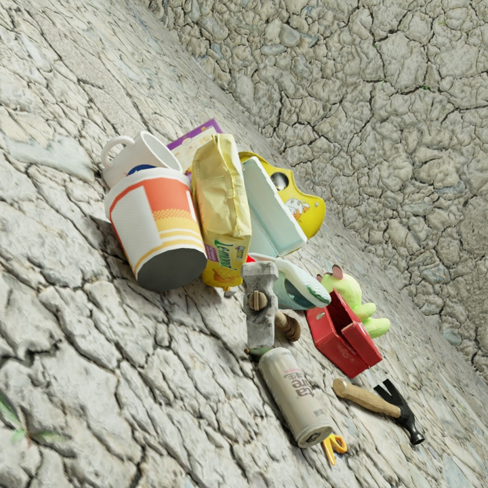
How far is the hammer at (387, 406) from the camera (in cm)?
122.2
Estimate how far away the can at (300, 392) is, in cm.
87.1
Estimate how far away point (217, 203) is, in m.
0.89
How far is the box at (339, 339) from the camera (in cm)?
129.4
